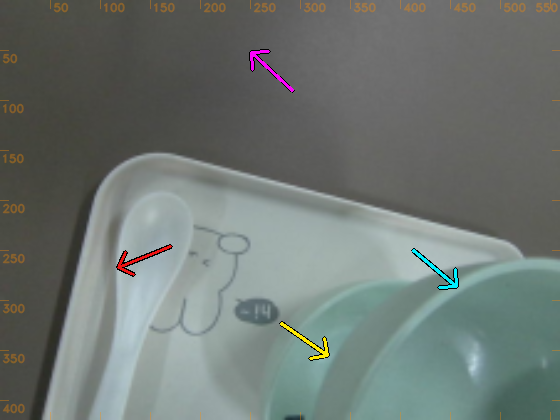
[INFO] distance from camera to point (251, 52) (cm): 25.7
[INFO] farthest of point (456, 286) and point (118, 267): point (118, 267)
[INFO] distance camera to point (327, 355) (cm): 24.5
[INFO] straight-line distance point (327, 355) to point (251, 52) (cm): 18.4
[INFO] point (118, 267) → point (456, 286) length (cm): 16.3
